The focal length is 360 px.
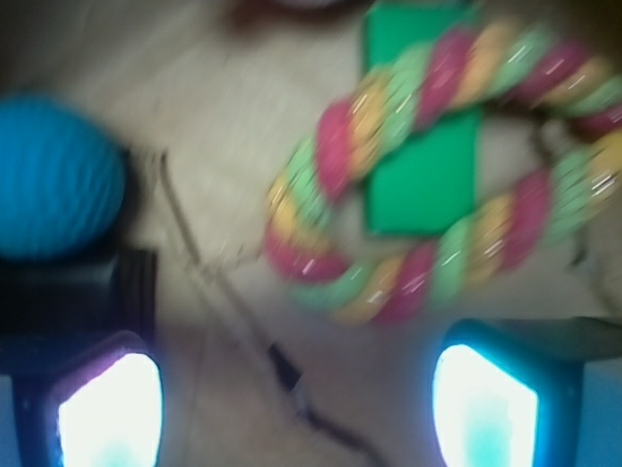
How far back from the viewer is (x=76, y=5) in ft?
0.31

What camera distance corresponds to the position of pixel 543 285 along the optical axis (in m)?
0.11

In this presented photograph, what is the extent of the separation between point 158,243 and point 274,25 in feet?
0.24

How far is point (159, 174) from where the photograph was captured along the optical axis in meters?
0.10

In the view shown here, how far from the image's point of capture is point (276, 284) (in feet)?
0.34

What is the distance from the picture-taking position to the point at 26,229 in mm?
69

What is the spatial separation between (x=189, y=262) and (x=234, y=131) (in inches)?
1.59

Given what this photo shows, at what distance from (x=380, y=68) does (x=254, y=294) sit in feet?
0.23

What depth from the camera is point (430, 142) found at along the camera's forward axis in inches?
3.63

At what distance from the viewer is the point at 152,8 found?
0.10m

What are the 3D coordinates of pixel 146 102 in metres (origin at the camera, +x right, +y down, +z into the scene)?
(-0.048, -0.039, 0.099)

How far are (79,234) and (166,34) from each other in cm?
6.3

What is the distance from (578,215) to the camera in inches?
3.22

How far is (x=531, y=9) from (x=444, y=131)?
0.05 meters

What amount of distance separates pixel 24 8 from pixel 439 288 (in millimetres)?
145

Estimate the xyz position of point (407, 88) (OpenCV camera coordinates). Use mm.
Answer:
(21, -31, 77)

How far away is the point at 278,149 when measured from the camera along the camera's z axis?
10.2cm

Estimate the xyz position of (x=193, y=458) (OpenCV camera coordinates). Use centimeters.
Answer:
(-3.7, 7.2, 10.7)
